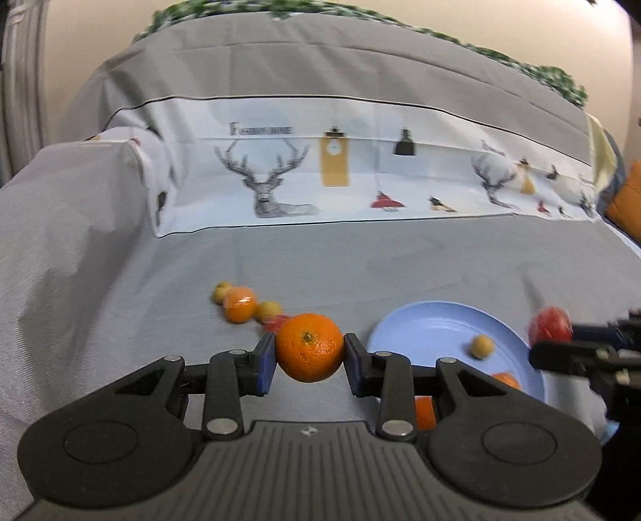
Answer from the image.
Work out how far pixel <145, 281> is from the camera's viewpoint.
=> 35.4 centimeters
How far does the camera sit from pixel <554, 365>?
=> 11.3 centimeters
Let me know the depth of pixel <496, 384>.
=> 7.3 centimeters
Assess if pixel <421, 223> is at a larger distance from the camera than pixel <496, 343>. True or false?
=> true
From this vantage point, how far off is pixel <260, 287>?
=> 37.3 centimeters
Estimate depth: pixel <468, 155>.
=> 65.6 centimeters
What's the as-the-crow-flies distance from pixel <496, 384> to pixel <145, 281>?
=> 39.7 centimeters
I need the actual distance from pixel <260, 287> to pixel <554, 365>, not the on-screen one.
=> 32.6 centimeters
